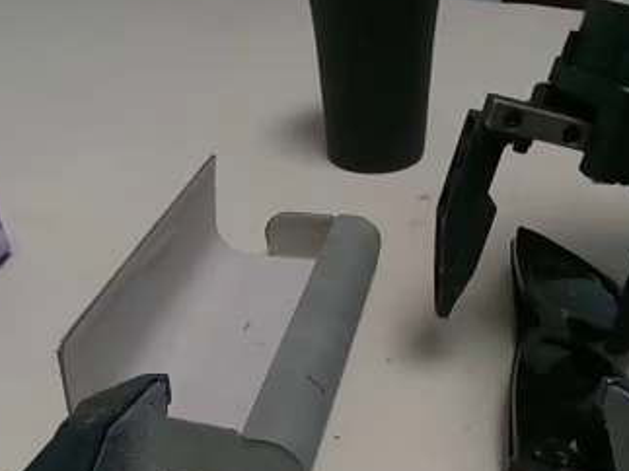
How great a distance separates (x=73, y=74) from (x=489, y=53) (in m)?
0.344

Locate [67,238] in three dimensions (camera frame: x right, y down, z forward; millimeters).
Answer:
(-132, 1, 410)

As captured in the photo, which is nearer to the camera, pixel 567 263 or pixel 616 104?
pixel 616 104

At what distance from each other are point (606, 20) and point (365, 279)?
0.141 metres

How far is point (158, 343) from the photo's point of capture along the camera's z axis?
31.0 centimetres

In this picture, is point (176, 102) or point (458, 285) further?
point (176, 102)

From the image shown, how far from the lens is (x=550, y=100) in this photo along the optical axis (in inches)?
10.23

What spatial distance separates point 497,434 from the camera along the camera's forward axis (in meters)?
0.265

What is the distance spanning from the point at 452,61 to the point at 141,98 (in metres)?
0.246

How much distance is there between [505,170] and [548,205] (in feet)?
0.155

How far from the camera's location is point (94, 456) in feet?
0.296

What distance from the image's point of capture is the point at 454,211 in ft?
0.883

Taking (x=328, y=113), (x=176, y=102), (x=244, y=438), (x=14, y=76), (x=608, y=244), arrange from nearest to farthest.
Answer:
(x=244, y=438)
(x=608, y=244)
(x=328, y=113)
(x=176, y=102)
(x=14, y=76)

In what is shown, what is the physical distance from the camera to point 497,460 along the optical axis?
0.255 metres

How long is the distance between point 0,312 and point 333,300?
16.2 cm

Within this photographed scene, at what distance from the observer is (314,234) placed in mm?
360

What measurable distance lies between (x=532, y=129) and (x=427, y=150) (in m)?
0.232

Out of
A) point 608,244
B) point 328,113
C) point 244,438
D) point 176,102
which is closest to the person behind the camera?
point 244,438

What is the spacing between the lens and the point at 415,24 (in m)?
0.412

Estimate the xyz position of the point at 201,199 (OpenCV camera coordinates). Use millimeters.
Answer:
(-51, -16, 351)

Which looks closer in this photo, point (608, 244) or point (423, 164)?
point (608, 244)

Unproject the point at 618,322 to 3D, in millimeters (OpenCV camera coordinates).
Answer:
(113, 32, 284)

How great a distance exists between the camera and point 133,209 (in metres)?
0.435
